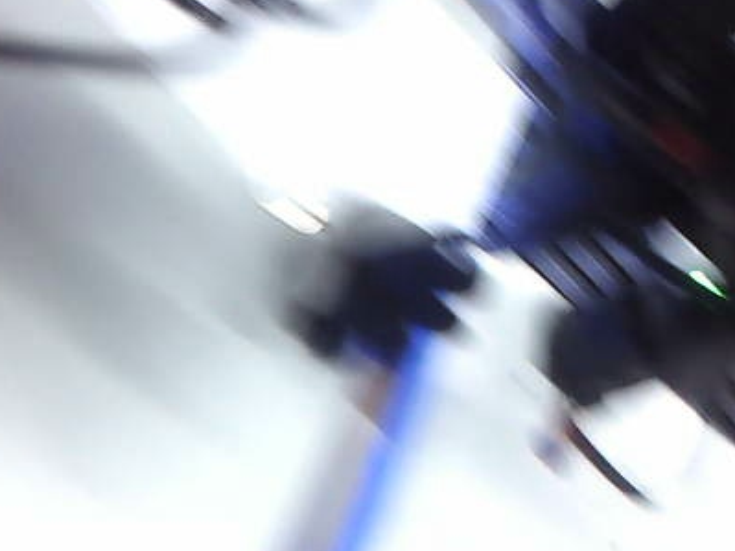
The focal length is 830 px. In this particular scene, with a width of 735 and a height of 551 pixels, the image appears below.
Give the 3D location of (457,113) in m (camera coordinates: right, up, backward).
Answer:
(0.056, 0.101, -0.517)

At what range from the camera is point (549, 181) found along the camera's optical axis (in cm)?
28.9

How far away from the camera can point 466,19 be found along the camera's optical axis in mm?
563

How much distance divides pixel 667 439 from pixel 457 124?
235 millimetres

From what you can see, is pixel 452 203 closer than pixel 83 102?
No

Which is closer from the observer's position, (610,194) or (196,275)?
(610,194)

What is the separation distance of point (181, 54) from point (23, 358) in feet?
0.55

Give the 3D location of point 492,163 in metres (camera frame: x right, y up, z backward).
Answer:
(0.079, 0.071, -0.521)

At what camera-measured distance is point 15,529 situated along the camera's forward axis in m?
0.27

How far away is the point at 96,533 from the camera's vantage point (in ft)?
0.95

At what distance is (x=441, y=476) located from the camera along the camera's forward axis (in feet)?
1.29

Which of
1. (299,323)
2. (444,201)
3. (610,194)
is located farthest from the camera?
(444,201)

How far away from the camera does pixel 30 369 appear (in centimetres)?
29.6

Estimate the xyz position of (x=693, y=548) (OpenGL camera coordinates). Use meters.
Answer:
(0.191, -0.160, -0.499)

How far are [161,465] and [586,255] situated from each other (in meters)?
0.27

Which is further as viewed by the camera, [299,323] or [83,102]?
[299,323]

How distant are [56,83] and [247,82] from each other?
9.9 centimetres

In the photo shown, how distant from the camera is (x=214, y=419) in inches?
13.16

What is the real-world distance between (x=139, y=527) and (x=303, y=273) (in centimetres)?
13.7

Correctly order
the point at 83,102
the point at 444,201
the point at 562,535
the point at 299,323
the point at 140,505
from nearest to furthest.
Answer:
the point at 140,505, the point at 83,102, the point at 299,323, the point at 562,535, the point at 444,201

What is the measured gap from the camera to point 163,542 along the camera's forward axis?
11.94 inches

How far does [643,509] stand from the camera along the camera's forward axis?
18.91 inches

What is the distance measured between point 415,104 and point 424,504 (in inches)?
9.15
